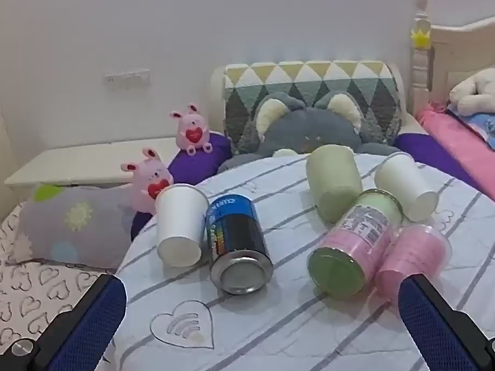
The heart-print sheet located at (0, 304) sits 814 millimeters from the camera.
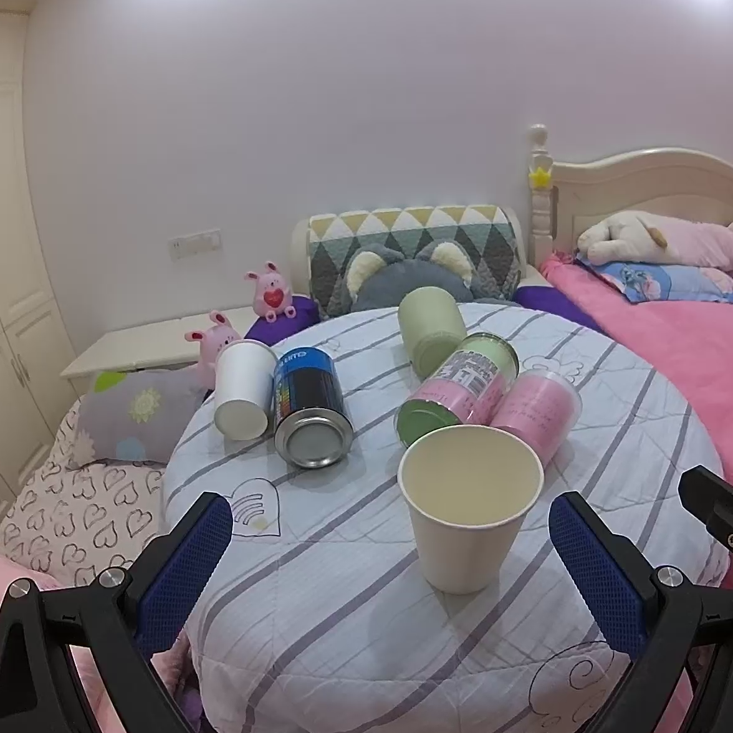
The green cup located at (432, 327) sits 403 millimeters from the camera.
